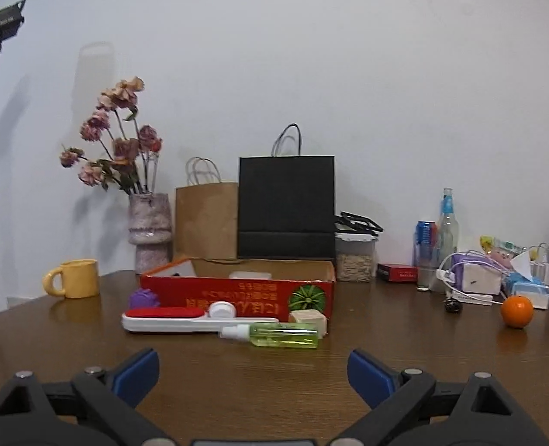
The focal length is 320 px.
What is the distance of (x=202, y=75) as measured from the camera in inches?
37.86

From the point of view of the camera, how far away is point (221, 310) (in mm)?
462

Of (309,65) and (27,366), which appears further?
(309,65)

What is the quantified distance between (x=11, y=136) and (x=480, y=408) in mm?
1700

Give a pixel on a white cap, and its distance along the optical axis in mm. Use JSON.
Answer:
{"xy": [236, 333], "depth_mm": 416}

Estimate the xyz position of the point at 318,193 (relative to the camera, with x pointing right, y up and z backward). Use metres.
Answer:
(0.111, 0.076, -0.816)

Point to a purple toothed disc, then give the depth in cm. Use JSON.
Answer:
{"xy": [143, 299], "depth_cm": 47.4}

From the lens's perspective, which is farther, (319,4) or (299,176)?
(319,4)

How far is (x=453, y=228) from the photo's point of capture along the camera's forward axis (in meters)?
0.825

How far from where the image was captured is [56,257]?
3.486ft

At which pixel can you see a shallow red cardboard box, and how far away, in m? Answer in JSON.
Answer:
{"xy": [236, 295], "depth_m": 0.480}

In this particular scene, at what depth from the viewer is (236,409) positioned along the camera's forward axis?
0.833ft

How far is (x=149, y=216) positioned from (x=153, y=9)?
839 mm

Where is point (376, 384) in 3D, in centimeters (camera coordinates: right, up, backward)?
(3.6, -5.3, -9.6)

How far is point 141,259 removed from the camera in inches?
35.08

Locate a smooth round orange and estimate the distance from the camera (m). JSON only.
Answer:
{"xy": [517, 311], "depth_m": 0.422}

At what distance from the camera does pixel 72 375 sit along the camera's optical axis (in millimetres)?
283

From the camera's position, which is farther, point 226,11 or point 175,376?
point 226,11

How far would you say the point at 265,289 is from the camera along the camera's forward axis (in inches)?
18.75

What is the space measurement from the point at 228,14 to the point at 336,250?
0.871m

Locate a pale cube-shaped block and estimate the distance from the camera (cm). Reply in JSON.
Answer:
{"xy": [309, 319], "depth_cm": 42.0}

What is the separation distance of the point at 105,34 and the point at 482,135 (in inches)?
55.80
